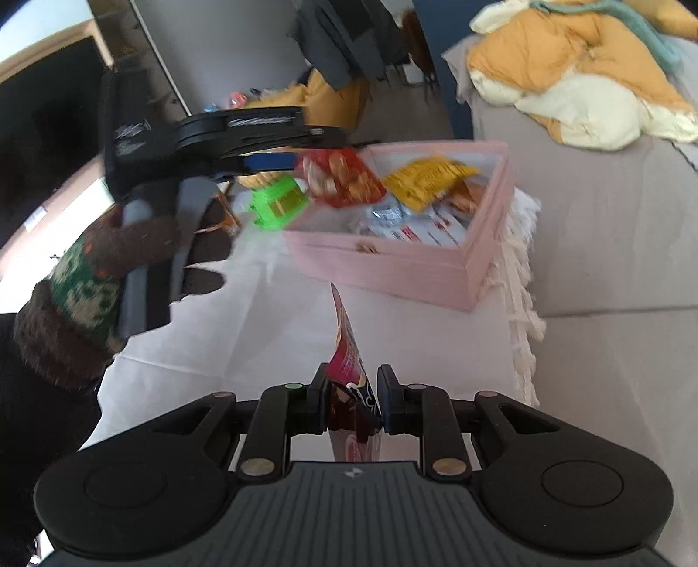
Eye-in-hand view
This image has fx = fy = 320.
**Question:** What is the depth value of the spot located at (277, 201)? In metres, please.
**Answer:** Maybe 0.459 meters.

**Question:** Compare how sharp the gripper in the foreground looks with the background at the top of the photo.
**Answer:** The gripper looks fairly sharp, while the background is softer and blurrier.

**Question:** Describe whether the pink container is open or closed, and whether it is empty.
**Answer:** It is open at the top and holds several packets.

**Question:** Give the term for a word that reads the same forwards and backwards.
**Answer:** A word that reads the same in both directions is called a palindrome.

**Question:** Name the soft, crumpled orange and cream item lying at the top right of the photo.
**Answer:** A blanket or bedding

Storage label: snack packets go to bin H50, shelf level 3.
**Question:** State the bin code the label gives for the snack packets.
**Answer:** The label gives bin H50 for the snack packets.

